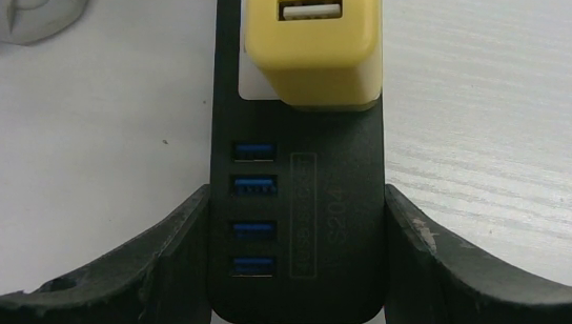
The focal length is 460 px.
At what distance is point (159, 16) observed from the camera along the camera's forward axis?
0.182m

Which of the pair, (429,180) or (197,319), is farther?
(429,180)

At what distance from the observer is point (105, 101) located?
17.5cm

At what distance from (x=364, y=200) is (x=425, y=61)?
73 millimetres

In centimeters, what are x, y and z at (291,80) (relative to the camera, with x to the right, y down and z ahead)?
(0.1, -1.7, 9.5)

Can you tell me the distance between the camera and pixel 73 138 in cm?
17.2

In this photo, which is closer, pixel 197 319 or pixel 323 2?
pixel 323 2

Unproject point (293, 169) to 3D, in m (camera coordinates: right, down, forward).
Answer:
(0.002, 0.002, 0.125)

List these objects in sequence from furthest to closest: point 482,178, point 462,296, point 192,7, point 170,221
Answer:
point 192,7
point 482,178
point 170,221
point 462,296

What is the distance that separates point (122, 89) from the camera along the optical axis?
0.175m

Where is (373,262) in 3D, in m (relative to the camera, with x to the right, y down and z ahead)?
(0.023, 0.026, 0.120)

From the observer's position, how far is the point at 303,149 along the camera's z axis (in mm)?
126

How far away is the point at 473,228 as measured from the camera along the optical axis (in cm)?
15.2

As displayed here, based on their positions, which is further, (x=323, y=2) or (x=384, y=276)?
(x=384, y=276)

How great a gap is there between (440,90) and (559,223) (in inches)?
2.39

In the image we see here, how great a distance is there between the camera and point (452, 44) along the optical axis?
6.62 inches

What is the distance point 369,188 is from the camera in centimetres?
12.3

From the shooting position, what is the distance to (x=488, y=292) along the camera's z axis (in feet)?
0.216

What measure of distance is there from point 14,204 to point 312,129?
0.116 metres

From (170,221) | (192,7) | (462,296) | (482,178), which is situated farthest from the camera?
(192,7)

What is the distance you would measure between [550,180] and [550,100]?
0.098 ft

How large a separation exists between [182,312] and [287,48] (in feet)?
0.198
